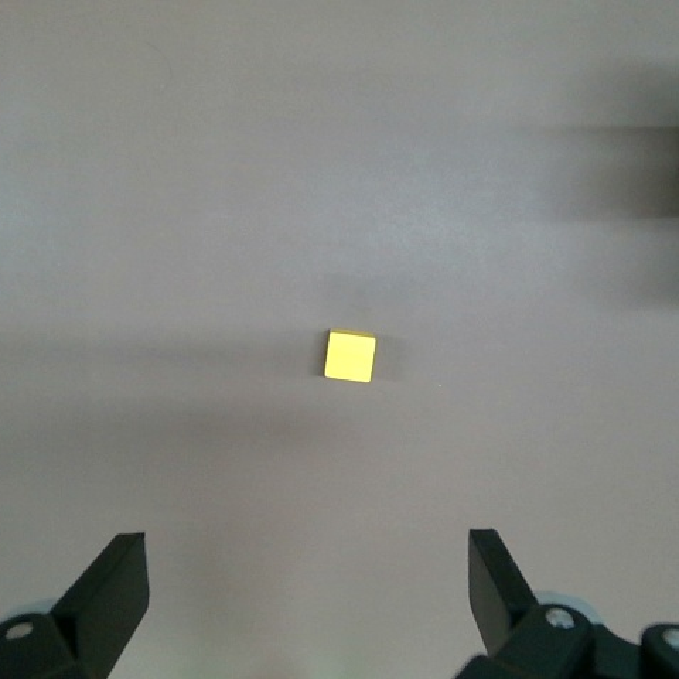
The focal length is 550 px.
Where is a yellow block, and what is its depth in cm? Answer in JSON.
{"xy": [350, 357], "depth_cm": 59.0}
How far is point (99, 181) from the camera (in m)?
0.61
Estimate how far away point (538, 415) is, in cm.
64.5
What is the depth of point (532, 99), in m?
0.59
